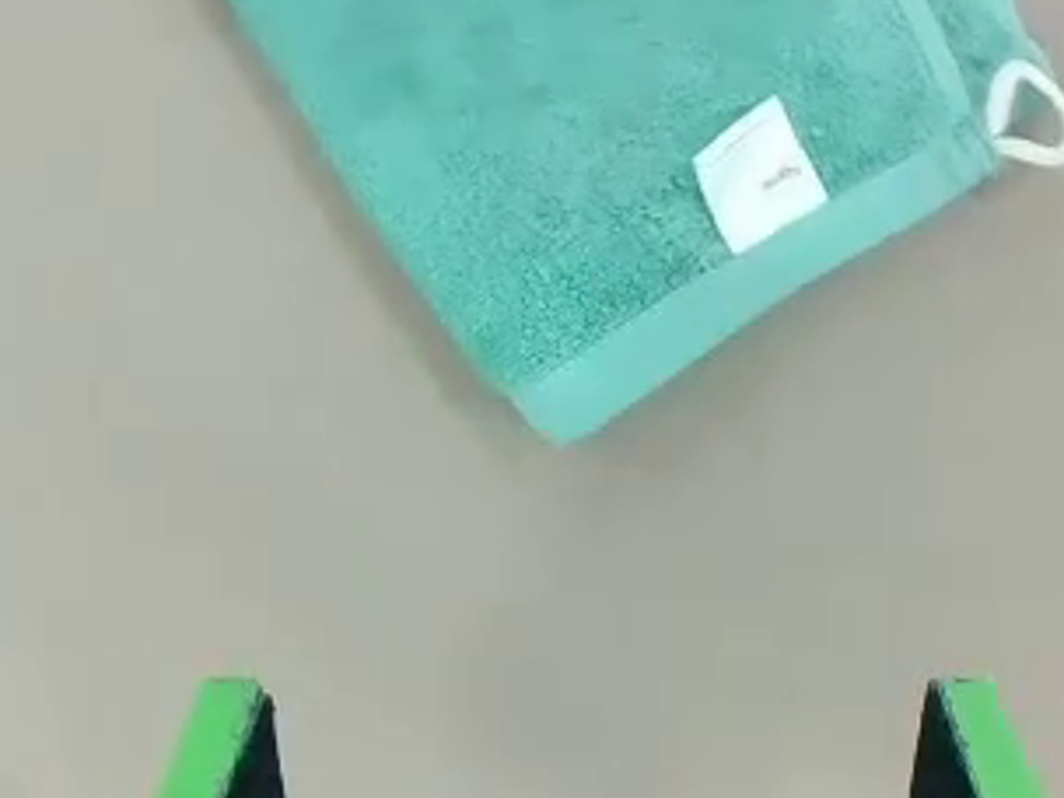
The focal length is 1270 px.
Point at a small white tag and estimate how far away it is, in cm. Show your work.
Position in the image: (754, 173)
Edge pixels: (731, 127), (780, 224)
Span in pixels = √((780 - 731)² + (224 - 127)²) = 109 px
Physical span ≈ 3.0 cm
Depth = focal length × physical span / span in pixels = 1270 × 3.0 / 109 = 35.0 cm
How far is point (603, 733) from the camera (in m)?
0.373
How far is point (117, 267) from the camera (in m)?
0.322
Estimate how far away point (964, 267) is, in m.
0.352
